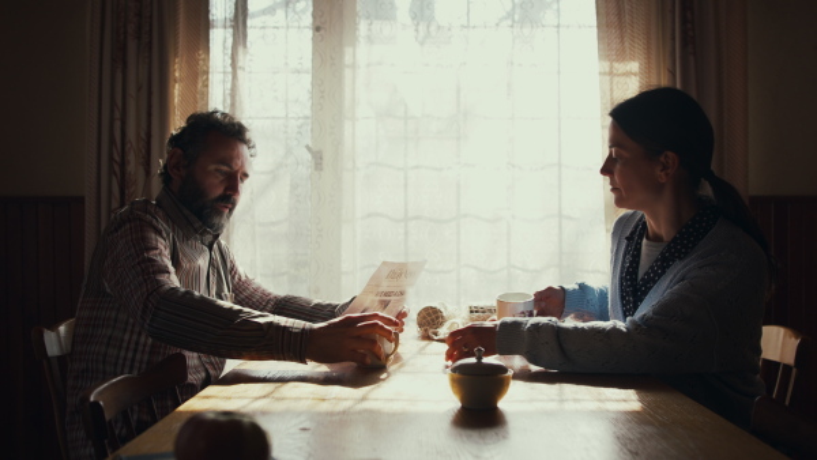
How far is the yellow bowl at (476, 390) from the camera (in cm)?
133.3
